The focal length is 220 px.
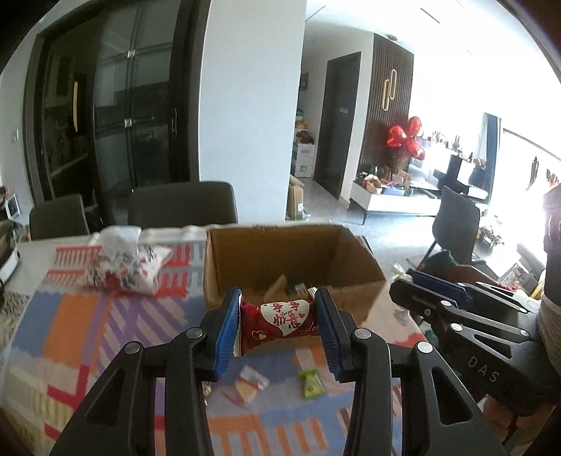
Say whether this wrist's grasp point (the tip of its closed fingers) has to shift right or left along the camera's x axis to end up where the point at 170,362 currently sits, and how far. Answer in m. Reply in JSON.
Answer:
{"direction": "left", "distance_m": 0.037}

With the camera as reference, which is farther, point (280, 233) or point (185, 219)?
point (185, 219)

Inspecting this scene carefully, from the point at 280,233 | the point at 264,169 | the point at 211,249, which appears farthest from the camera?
the point at 264,169

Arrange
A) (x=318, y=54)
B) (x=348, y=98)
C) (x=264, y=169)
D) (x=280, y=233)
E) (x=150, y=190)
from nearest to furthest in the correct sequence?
(x=280, y=233) → (x=150, y=190) → (x=264, y=169) → (x=348, y=98) → (x=318, y=54)

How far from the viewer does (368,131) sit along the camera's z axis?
208.1 centimetres

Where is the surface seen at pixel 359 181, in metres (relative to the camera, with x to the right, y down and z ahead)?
(0.931, -0.652, 2.269)

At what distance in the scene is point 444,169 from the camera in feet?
8.630

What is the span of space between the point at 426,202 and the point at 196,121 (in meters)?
2.846

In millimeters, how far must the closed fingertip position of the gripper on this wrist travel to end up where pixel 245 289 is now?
284

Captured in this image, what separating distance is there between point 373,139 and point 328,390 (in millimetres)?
2545

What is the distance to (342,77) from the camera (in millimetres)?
2317

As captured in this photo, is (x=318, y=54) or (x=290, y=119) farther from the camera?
(x=318, y=54)

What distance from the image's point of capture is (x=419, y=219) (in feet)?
8.671

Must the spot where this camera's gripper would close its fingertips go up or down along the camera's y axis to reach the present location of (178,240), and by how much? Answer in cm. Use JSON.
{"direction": "up", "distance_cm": 3.1}

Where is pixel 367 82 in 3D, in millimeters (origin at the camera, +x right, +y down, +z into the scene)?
(1004, -1734, 1789)

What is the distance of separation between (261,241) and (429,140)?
10.182 feet

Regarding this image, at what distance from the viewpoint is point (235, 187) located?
4.417ft

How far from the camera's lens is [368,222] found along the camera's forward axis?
2362mm

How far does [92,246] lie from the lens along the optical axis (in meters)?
0.445

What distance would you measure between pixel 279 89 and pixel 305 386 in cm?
136.5

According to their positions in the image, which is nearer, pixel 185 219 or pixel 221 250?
pixel 221 250

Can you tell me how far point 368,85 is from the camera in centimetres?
179.2

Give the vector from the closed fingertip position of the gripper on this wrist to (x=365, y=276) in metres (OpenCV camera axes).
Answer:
(0.133, 0.023, 0.174)

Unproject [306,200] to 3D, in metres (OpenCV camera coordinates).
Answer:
(0.369, -0.487, 2.742)

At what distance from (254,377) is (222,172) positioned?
1.219 meters

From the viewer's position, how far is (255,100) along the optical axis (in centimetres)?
107.1

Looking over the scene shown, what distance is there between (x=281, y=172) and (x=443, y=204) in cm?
113.0
